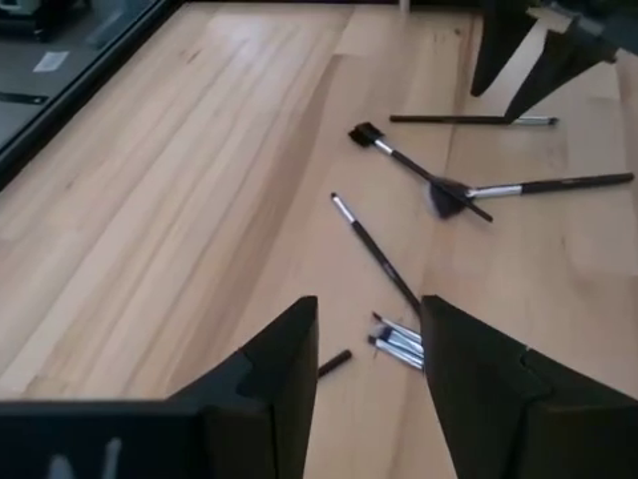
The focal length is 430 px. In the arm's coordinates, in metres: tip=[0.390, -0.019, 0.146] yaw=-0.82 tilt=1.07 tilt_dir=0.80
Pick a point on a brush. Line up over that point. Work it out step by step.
Brush: at (364, 135)
Spot straight below the gripper: (377, 471)
Error right in the picture ≈ 0.007 m, ignoring height (the point only appears left of the landing spot because of the viewpoint)
Error up in the picture ≈ 0.261 m
Picture right, in the arm's axes = (cos(yaw), sin(yaw)) = (cos(-0.82), sin(-0.82)) = (0.682, -0.731)
Picture up, in the arm's axes = (-sin(yaw), cos(yaw)) = (0.731, 0.682)
Move = error right × picture right + error up × picture up = 0.007 × (0.682, -0.731) + 0.261 × (0.731, 0.682) = (0.196, 0.173) m
Target = tip + move = (0.390, -0.019) + (0.196, 0.173) = (0.586, 0.154) m
Distance to move = √(0.196² + 0.173²) = 0.261 m
Already lined up (within 0.02 m)? 0.261 ≥ 0.02, so no
